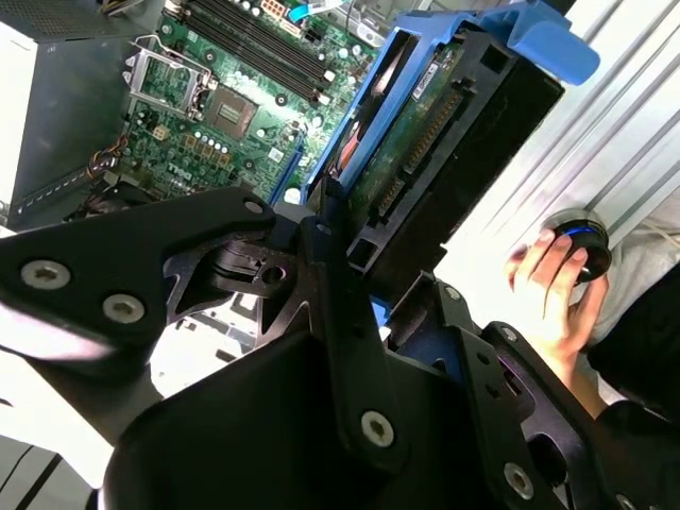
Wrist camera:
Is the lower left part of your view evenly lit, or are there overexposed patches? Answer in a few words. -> Overexposed white patches
Tell me: the disk located at (424, 148) or the surface at (574, 105), which is nearer the camera? Return JSON. -> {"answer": "disk located at (424, 148)"}
Depth of the surface at (419, 123) from the viewer? Give it in m. Return JSON. -> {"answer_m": 0.122}
The surface at (421, 267) is how far from the camera? Give it in m. Return JSON. -> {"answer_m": 0.136}
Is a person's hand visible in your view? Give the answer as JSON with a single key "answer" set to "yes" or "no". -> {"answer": "yes"}
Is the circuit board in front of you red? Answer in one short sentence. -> No, the circuit board is green.
